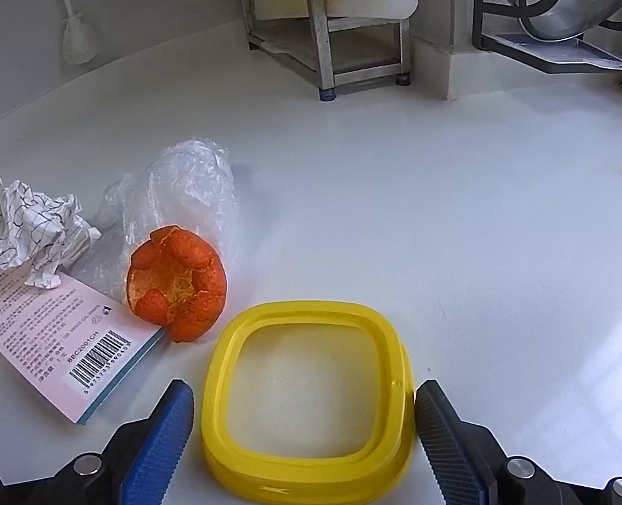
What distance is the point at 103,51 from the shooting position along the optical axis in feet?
1.203

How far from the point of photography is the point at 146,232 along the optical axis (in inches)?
6.20

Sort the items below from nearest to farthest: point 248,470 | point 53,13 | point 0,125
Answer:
point 248,470, point 53,13, point 0,125

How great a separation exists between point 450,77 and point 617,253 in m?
0.176

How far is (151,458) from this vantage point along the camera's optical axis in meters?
0.076

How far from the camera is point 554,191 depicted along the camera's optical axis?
193 millimetres

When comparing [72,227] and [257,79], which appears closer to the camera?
[72,227]

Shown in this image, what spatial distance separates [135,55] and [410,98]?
1.066 feet

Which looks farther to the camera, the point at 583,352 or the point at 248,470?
the point at 583,352

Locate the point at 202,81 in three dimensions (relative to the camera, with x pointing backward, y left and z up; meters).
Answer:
(-0.364, 0.109, 0.179)

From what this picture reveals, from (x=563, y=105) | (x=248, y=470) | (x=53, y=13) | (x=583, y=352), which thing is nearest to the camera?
(x=248, y=470)

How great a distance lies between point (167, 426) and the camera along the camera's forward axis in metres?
0.089

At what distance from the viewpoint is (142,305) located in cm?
13.9

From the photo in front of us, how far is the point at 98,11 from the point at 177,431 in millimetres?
456

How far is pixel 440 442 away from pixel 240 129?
9.58 inches

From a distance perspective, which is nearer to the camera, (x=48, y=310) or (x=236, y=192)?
(x=48, y=310)

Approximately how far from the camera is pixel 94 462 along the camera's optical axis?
0.066 metres

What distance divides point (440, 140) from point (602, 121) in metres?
0.183

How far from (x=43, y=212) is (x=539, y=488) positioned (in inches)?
7.77

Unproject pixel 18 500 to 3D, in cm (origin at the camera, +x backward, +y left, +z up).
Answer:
(-5.5, 6.7, -5.3)

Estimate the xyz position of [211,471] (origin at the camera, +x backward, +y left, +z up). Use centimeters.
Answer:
(-11.0, 3.3, -7.1)

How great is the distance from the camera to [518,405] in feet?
0.375

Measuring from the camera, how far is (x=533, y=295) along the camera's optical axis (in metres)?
0.146
